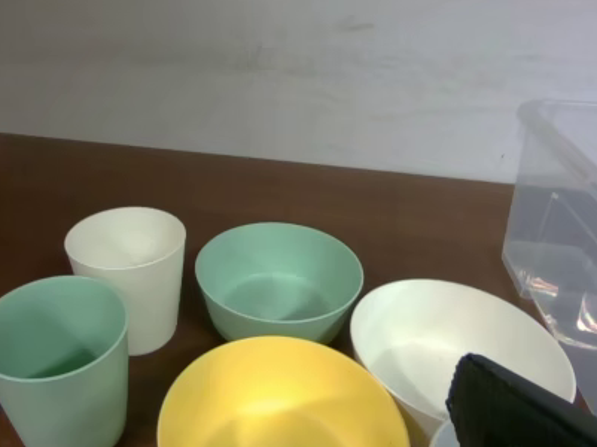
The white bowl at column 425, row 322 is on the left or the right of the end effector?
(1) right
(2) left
1

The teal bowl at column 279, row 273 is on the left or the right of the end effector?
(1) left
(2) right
2

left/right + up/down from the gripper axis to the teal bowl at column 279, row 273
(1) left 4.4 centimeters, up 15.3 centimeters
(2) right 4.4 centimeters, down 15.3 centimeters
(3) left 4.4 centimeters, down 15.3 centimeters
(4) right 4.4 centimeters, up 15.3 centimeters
2

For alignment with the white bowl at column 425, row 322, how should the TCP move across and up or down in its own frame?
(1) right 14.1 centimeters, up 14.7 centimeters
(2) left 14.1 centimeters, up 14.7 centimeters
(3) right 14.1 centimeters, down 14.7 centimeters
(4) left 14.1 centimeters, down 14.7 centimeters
3

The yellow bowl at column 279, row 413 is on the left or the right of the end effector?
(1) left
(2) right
2

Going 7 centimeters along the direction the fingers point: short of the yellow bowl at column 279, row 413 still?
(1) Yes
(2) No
1

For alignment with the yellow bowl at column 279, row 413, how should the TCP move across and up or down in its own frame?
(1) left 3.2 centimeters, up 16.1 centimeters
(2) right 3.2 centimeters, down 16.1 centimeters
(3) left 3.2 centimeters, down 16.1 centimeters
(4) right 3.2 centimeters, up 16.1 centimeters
2

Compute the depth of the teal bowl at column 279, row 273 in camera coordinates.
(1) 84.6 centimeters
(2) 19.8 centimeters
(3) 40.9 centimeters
3

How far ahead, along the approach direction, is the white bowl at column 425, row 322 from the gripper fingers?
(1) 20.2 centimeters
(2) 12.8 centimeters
1

